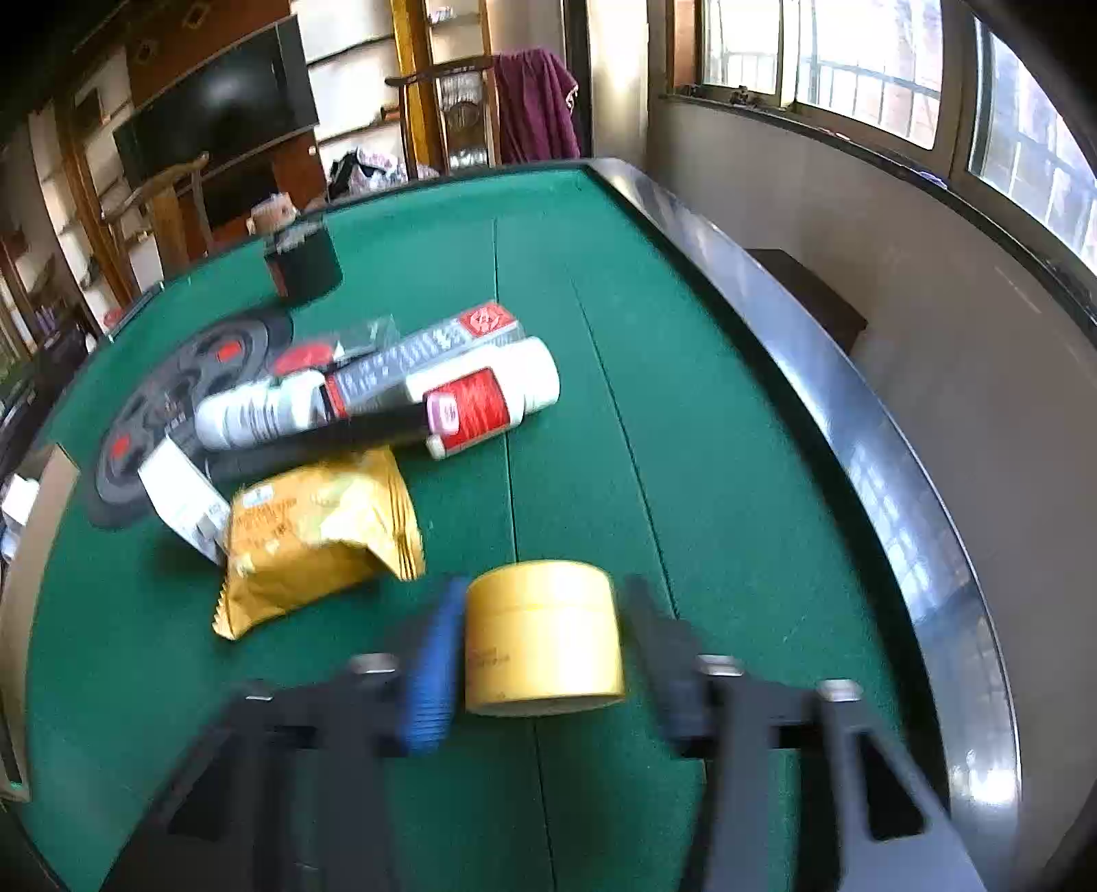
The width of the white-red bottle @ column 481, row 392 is 0.035 m.
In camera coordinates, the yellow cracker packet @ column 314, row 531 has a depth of 0.124 m.
